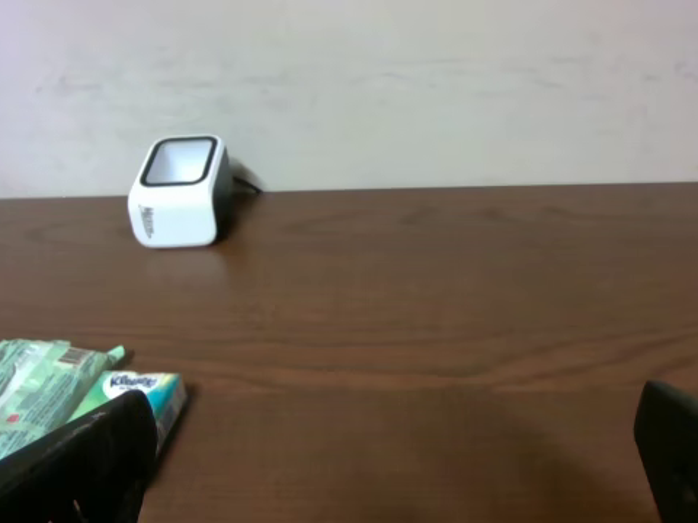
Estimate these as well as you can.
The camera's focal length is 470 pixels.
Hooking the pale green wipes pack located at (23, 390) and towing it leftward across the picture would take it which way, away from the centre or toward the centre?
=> away from the centre
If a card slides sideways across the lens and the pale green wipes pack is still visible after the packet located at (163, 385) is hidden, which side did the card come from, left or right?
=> right
